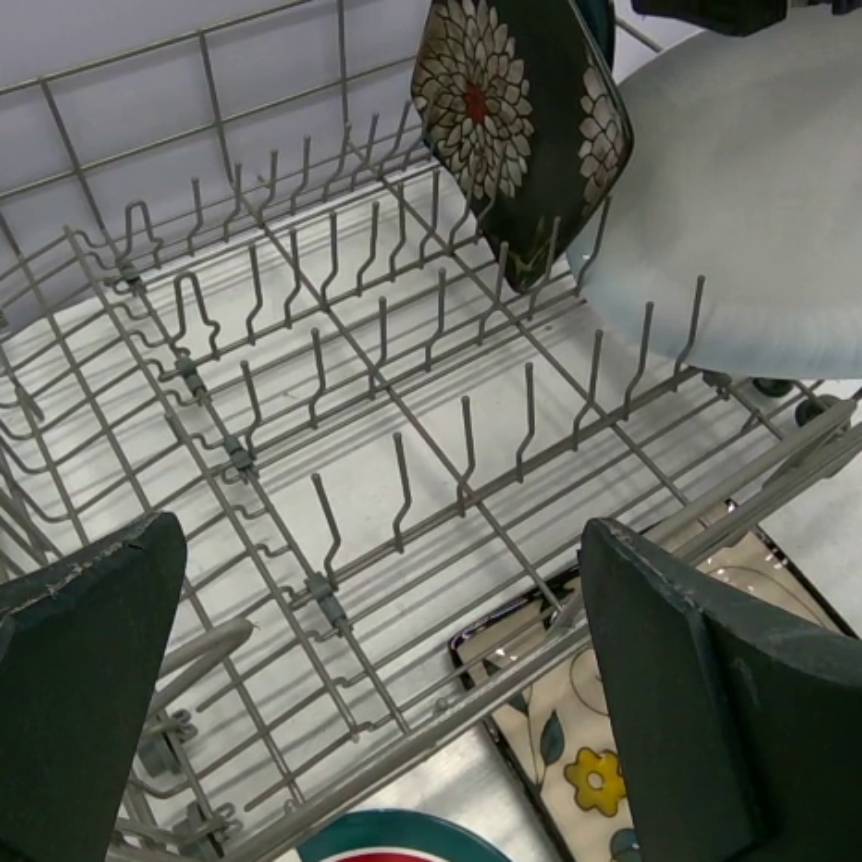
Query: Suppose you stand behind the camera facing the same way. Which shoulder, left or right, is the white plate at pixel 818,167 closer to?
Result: right
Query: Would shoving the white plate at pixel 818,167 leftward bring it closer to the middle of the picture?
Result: yes
